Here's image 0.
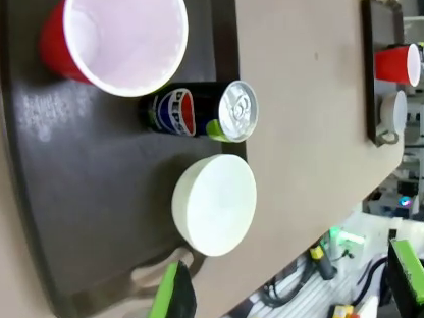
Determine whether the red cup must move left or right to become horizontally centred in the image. left
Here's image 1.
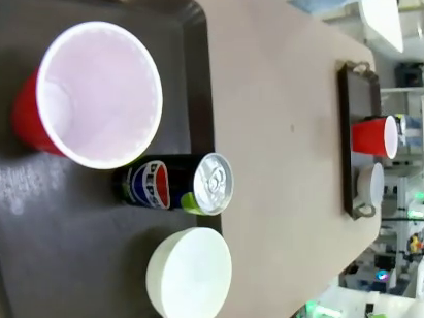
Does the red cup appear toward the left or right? right
